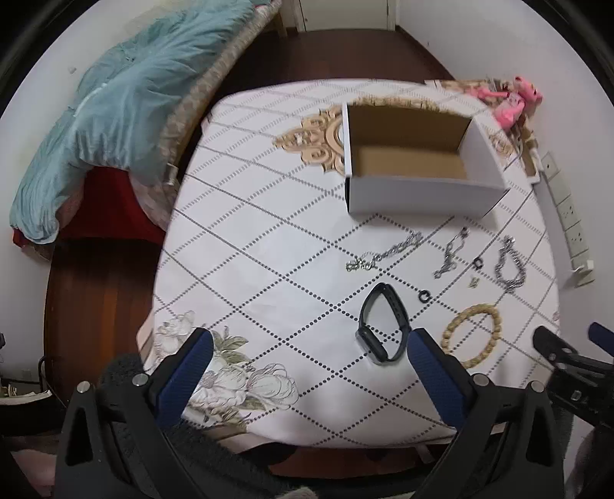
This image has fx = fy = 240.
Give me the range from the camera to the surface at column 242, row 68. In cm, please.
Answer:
124.0 cm.
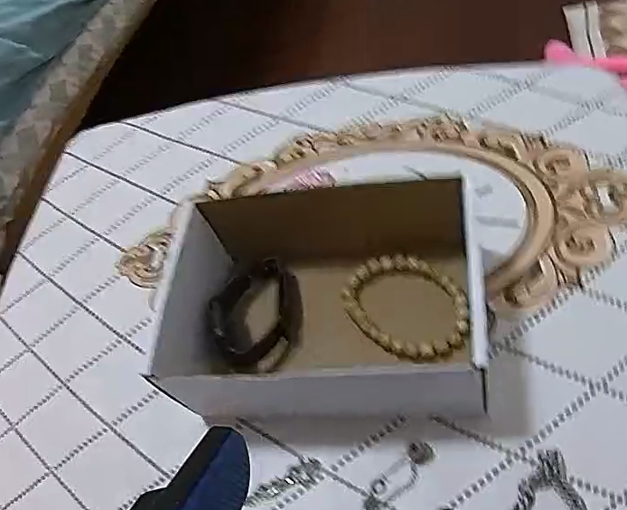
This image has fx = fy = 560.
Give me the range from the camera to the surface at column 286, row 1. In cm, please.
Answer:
153.0 cm.
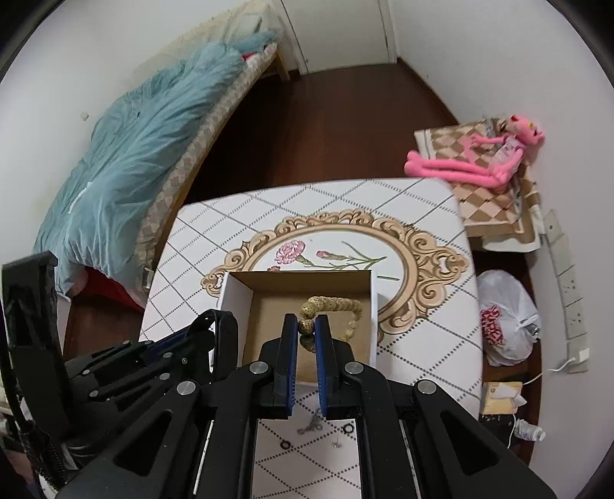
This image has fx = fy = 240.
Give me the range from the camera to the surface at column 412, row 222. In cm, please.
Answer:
32.4 cm.
